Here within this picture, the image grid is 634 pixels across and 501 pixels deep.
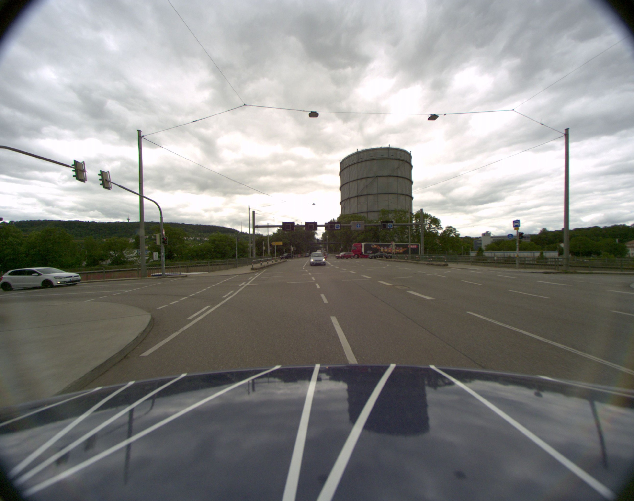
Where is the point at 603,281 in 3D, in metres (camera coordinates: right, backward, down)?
(16.36, -12.76, 1.61)

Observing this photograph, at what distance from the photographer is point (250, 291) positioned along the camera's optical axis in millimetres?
10270

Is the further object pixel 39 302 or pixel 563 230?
pixel 563 230

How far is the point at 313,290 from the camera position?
32.9 ft

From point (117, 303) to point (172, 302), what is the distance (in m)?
2.34

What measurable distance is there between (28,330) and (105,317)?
4.15ft

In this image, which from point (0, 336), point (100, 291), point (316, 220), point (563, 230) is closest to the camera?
point (0, 336)

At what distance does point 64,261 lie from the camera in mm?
59405

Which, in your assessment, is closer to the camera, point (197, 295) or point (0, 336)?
point (0, 336)

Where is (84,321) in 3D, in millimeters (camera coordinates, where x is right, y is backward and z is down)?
(-5833, -5561, 1709)

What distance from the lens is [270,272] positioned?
19.5 meters

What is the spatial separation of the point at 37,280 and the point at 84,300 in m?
8.90

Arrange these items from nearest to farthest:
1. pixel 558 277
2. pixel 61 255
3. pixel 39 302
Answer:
pixel 39 302 < pixel 558 277 < pixel 61 255

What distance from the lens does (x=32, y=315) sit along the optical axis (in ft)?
21.6

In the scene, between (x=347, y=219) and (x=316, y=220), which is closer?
(x=316, y=220)

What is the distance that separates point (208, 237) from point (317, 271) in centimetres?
5337

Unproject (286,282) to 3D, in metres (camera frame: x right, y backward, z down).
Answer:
(-1.84, -12.78, 1.72)

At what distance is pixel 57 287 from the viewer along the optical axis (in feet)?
47.3

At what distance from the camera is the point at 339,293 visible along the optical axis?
9.07 m

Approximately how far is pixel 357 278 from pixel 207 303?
842cm

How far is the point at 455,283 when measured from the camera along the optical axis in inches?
443

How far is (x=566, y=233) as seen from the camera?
60.8 ft

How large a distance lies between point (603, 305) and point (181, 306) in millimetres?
13132
